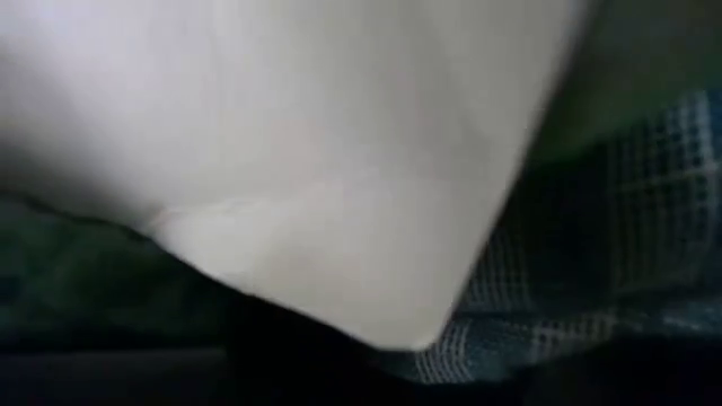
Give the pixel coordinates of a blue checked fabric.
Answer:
[587, 248]

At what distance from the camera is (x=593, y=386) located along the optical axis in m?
0.05
